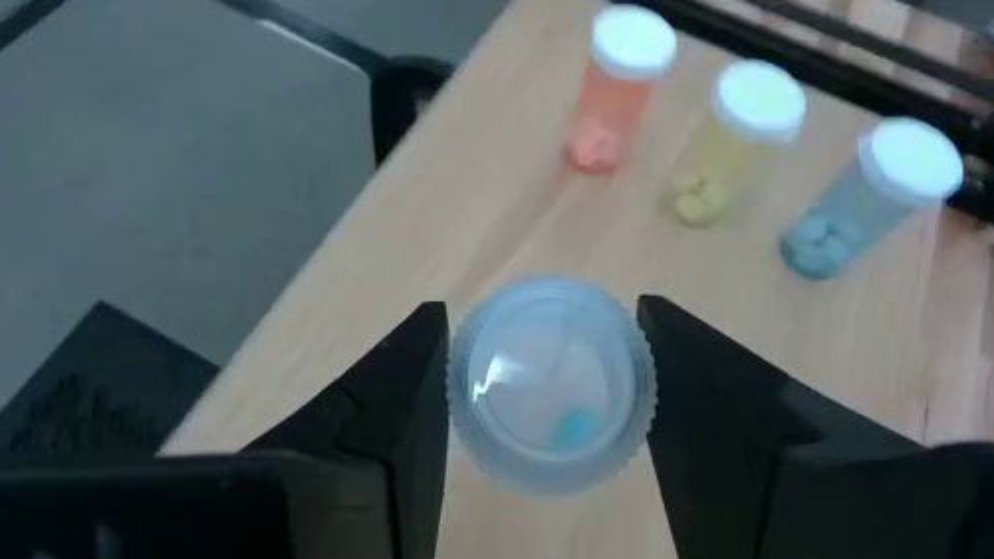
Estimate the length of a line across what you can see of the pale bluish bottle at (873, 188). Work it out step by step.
True span ≈ 6.2 cm
Edge pixels: (782, 253), (945, 139)
Span in the image = √((945 − 782)² + (253 − 139)²) = 199 px
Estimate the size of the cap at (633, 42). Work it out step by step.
True span ≈ 2.6 cm
Edge pixels: (592, 42), (675, 42)
Span in the image = 675 − 592 = 83 px
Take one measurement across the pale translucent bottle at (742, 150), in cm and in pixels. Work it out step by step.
True span ≈ 2.5 cm
Edge pixels: (697, 127), (769, 164)
Span in the image = √((769 − 697)² + (164 − 127)²) = 81 px
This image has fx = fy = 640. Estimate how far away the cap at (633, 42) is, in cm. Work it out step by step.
Depth = focal length × true span / span in the image = 640 × 2.6 / 83 = 20.0 cm
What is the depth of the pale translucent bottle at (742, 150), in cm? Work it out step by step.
Depth = focal length × true span / span in the image = 640 × 2.5 / 81 = 19.8 cm
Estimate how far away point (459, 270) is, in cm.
21.9
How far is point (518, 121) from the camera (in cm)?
25.1
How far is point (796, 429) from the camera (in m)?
0.063
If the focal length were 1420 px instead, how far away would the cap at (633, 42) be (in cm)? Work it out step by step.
Depth = focal length × true span / span in the image = 1420 × 2.6 / 83 = 44.5 cm
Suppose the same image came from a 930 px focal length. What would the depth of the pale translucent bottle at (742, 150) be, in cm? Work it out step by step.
Depth = focal length × true span / span in the image = 930 × 2.5 / 81 = 28.7 cm
